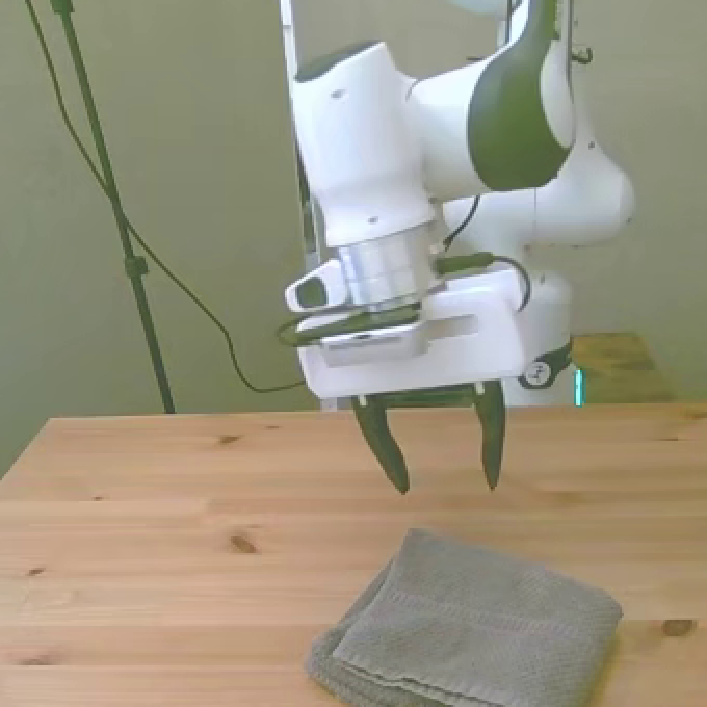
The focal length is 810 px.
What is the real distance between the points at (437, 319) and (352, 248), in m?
0.085
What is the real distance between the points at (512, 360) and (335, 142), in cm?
20.3
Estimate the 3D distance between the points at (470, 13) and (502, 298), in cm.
32.9
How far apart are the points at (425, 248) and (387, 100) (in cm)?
10.6
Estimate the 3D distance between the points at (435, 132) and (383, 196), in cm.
7.4
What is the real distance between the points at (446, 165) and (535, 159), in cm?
7.0
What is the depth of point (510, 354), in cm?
62.1
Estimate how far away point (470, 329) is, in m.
0.626
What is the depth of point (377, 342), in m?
0.665
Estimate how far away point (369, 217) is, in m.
0.597
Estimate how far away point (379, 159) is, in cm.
58.2
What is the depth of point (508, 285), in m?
0.613
